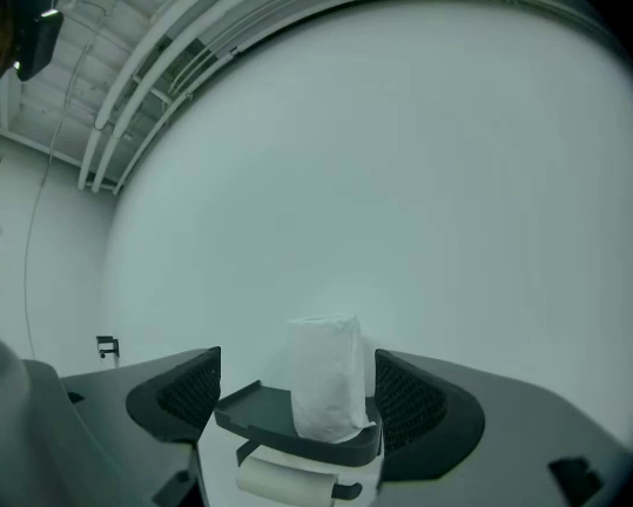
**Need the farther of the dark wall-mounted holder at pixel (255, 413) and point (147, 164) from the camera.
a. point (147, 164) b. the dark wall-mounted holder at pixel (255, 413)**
a.

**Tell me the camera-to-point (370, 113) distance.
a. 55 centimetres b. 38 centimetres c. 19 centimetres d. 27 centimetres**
d.

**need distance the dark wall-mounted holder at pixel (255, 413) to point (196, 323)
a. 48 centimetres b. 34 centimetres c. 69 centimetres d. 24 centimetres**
d.

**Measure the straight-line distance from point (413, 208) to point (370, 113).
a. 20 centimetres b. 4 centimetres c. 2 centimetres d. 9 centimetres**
a.

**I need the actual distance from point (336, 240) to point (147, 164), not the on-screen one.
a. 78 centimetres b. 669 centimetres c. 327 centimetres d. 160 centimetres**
d.

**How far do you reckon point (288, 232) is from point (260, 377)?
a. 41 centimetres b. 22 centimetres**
b.

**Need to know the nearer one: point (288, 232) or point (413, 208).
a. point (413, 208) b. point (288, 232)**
a.

